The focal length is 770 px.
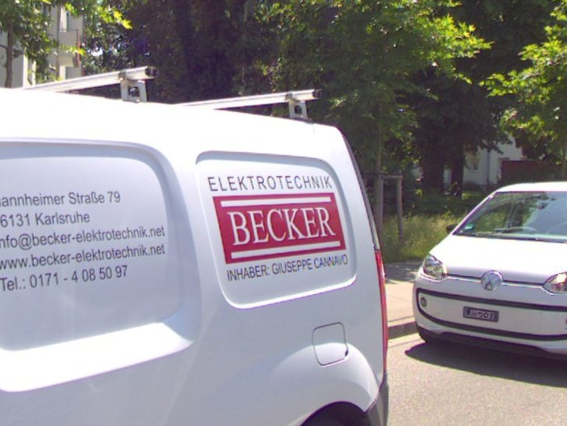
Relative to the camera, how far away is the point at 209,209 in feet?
8.67

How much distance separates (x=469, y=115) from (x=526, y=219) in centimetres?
1843

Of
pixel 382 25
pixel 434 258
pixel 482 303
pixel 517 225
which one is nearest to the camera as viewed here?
pixel 482 303

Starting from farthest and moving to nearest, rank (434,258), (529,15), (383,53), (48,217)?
(529,15), (383,53), (434,258), (48,217)

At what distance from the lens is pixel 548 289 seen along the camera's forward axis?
6.69 m

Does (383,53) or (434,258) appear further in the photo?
(383,53)

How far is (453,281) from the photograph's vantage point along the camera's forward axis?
7.16m

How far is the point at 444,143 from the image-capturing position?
30894 mm

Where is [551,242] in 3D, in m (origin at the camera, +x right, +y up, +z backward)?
(2.14, -0.22, -7.18)

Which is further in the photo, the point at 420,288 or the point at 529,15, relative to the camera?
the point at 529,15

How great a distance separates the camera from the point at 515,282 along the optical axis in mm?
6822

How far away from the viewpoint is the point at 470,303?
7018 mm

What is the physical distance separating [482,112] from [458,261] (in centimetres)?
2057

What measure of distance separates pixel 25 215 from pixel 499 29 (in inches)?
1016

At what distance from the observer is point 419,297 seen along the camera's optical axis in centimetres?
746

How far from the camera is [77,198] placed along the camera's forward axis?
2.20 metres

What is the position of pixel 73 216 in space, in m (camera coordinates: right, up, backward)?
(-0.60, -0.01, -2.16)

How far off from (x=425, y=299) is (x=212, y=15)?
34.3 feet

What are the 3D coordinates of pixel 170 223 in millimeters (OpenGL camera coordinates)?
(-362, -33, -2469)

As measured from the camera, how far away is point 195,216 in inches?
101

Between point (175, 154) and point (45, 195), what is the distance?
1.97 ft

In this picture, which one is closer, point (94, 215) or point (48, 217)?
point (48, 217)

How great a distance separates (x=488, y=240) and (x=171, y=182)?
5337 mm
